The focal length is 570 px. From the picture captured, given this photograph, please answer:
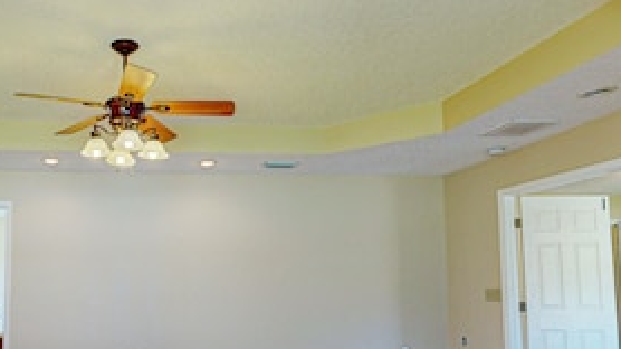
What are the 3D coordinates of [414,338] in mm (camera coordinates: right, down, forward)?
(1025, 1754, 6365)

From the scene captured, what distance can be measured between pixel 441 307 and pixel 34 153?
176 inches

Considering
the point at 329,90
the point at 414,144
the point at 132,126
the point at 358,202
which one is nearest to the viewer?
the point at 132,126

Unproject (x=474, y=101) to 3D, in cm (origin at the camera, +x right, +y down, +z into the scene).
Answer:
(108, -48, 458)

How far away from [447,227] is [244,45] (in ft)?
12.7

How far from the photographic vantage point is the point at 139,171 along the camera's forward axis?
5717 mm

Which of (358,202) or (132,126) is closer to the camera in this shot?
(132,126)

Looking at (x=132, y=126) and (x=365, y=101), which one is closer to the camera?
(x=132, y=126)

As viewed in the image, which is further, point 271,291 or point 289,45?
point 271,291

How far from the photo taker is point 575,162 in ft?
16.5

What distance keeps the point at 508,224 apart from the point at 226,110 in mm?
3381

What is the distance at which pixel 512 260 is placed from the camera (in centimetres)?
576

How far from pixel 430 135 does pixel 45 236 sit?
3.68m

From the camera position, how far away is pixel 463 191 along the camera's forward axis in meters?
6.46

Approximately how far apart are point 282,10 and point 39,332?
4.04 meters

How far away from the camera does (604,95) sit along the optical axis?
13.9ft

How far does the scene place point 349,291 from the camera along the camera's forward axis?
6246mm

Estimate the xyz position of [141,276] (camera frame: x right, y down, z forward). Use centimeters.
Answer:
(-174, 104, 563)

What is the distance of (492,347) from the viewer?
5.84m

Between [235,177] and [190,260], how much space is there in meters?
0.99

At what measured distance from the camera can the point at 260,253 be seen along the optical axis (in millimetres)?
6050

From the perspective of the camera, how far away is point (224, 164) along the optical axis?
5633 millimetres

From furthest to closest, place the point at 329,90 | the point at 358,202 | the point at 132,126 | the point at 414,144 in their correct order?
the point at 358,202, the point at 414,144, the point at 329,90, the point at 132,126
